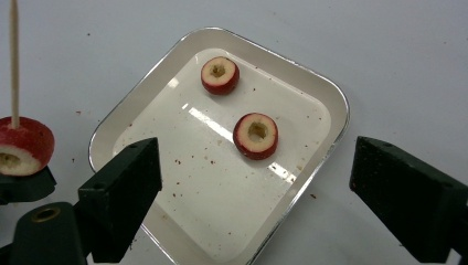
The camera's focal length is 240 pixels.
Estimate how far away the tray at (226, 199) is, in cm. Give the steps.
Actual size ~ 15.1 cm
Edges: (148, 233), (275, 54)
Apparent size = sqrt((275 - 148)**2 + (233 - 54)**2) = 219 px
Distance from the camera = focal length * actual size / apparent size = 240 * 15.1 / 219 = 16.5 cm
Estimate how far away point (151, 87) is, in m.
0.20
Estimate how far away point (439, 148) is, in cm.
14.8
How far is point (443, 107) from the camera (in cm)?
15.7
